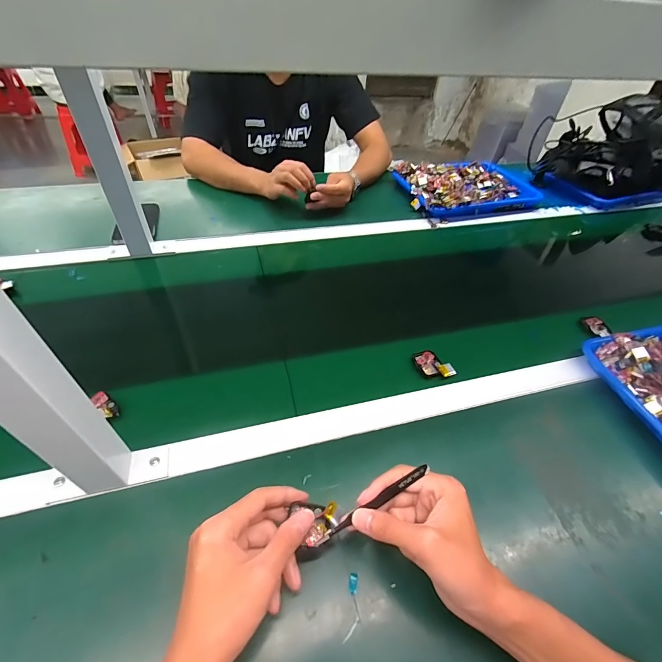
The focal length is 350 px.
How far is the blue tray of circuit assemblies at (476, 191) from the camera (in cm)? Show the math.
Edge pixels: (405, 191), (540, 191)
Real span across the line of sight ≈ 35.6 cm
Span in pixels = 540 − 405 = 135 px
Depth = focal length × real span / span in pixels = 350 × 35.6 / 135 = 92.3 cm
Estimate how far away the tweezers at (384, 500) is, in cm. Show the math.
Edge pixels: (329, 534), (428, 466)
Real span across the line of sight ≈ 10.9 cm
Span in pixels = √((428 − 329)² + (534 − 466)²) = 120 px
Depth = focal length × real span / span in pixels = 350 × 10.9 / 120 = 31.8 cm
